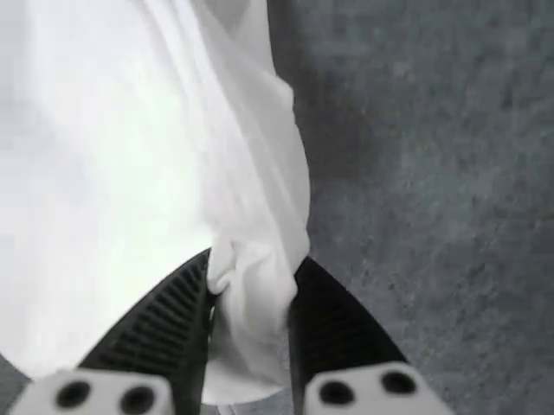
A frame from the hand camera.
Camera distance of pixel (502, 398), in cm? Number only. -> 19.1
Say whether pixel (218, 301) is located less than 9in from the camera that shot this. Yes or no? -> yes
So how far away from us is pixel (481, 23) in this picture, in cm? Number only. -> 12.4
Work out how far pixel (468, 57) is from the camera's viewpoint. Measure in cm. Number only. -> 12.8
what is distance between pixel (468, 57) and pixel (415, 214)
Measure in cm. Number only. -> 5.8
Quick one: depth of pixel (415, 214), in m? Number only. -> 0.153
